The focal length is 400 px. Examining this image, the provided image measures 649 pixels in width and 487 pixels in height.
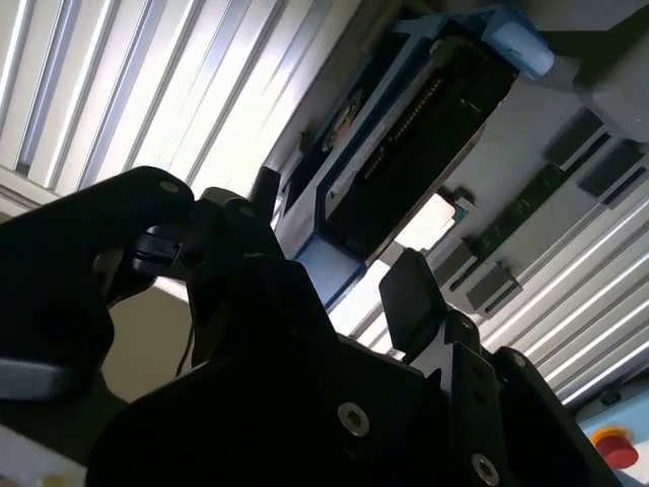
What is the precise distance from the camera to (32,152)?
0.884 feet

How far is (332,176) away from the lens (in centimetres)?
14.7

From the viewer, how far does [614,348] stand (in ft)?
1.16

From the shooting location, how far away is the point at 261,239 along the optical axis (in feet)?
0.35

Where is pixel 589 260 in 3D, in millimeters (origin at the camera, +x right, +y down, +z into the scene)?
(205, 13, 307)

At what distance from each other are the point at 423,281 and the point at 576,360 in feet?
1.02

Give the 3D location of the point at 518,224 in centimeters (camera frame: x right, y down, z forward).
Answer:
(12.6, -1.2, 25.9)

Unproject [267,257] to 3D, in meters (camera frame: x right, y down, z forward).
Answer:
(-0.013, 0.003, 0.094)

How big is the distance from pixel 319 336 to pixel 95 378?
3.9 centimetres

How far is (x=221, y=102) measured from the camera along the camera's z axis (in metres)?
0.25

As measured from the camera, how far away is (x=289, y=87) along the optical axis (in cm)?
24.7

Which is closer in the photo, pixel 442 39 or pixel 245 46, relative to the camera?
pixel 442 39

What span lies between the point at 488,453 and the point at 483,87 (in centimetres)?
8.5

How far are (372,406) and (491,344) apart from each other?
1.034 ft

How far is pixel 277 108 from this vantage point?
9.98 inches

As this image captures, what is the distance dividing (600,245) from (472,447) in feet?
0.98

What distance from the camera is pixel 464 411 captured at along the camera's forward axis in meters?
0.08

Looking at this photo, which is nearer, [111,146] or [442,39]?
[442,39]

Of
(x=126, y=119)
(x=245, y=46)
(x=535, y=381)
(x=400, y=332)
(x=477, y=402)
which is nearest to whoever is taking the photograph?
(x=477, y=402)

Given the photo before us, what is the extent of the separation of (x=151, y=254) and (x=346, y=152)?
8.1 cm

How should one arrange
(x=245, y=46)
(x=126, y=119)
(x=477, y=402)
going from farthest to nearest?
(x=126, y=119)
(x=245, y=46)
(x=477, y=402)

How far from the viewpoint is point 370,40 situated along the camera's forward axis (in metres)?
0.23

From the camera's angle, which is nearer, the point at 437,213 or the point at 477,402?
the point at 477,402
